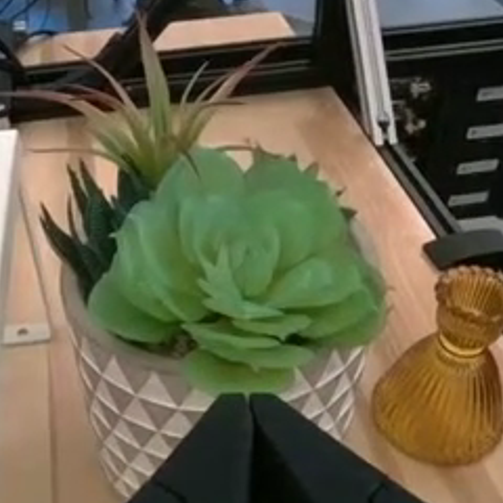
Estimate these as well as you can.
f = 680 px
- Can you estimate how wide the green leafy plant located at (242, 286) actually is? Tell me briefly.
- Probably around 100 millimeters.
- depth of the green leafy plant located at (242, 286)
Tell me briefly.
- 242 millimeters, roughly.
